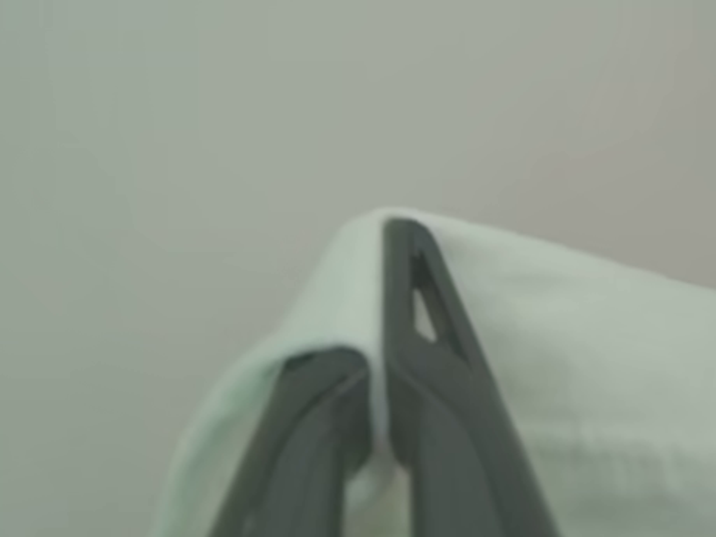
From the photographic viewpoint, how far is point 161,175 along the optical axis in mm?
326

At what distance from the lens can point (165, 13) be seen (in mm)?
312

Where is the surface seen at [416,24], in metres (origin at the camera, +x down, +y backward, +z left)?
(-0.109, -0.332, -0.026)

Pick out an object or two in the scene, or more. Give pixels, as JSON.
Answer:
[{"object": "white sleeve", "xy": [694, 442]}]

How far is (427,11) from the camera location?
332 mm

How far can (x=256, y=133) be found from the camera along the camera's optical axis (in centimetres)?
32.9

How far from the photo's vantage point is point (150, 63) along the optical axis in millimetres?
315

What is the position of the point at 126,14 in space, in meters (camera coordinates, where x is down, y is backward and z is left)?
(-0.106, -0.309, 0.096)

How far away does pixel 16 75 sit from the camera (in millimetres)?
307

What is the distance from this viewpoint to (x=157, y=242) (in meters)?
0.329

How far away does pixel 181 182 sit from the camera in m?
0.328
